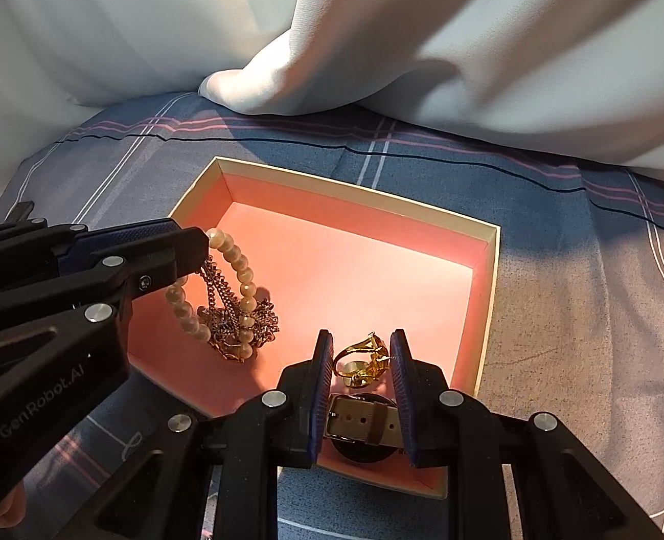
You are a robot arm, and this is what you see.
Estimate depth: the spot at pixel (554, 368).
Roughly 6.1 inches from the viewpoint.
The spot at pixel (442, 47) is how far from the camera?
Estimated at 5.6 inches.
Locate a watch and estimate the distance from the camera (inches). Answer "unknown" if you can't see it.
(364, 431), 4.3 inches
